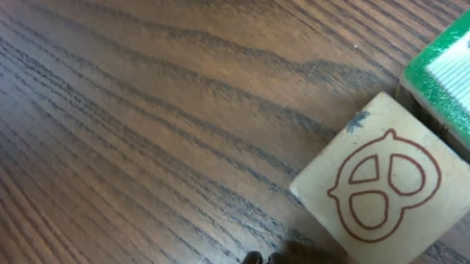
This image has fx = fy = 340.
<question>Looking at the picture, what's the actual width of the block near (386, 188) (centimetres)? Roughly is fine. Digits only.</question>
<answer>3</answer>
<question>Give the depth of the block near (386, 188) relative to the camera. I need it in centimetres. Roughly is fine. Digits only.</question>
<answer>7</answer>
